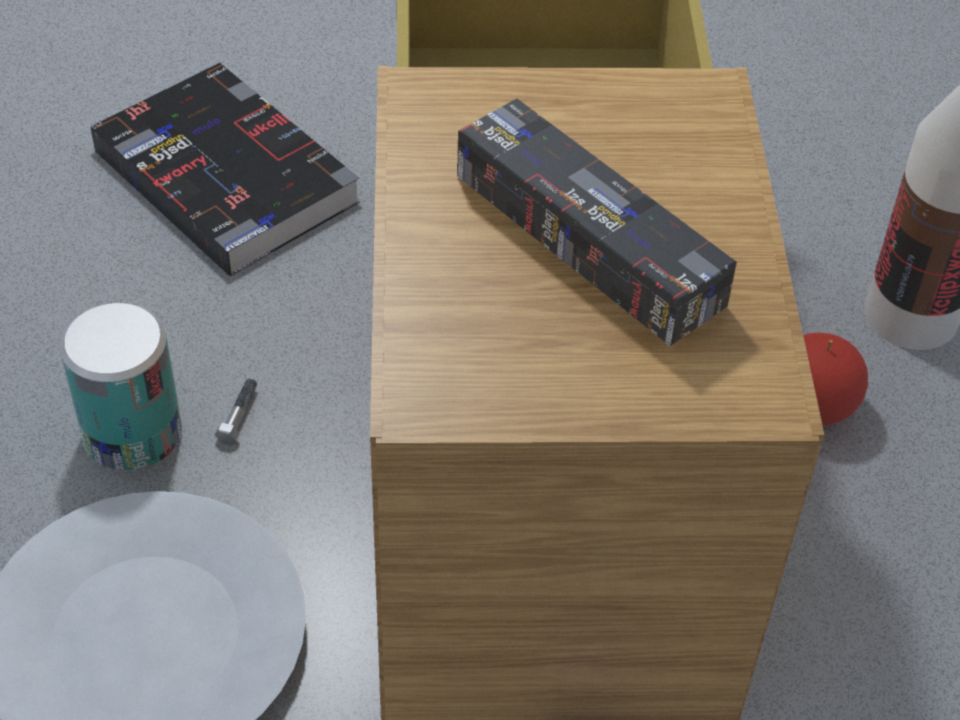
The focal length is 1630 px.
The distance between the lens and the can seen at [122, 386] is 1.13 m.
Depth-wise, the book seen at [225, 167] exceeds the plate seen at [148, 614] by 0.26 m.
From the viewpoint of this photo, the bolt seen at [236, 414] is 1.23 m away.
